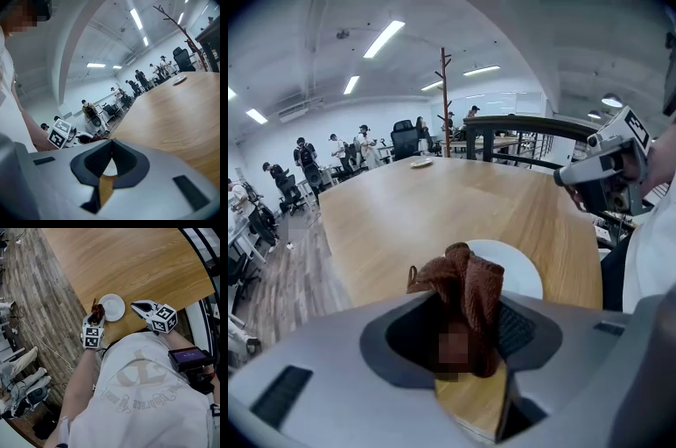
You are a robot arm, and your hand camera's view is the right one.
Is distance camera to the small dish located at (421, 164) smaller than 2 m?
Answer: yes
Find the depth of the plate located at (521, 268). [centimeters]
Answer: 17.5 cm
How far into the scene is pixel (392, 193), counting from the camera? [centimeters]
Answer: 45.0 cm
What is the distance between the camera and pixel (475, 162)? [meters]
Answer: 0.718 m
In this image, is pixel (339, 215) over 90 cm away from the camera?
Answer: no
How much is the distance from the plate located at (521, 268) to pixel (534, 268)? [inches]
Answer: 0.8 in
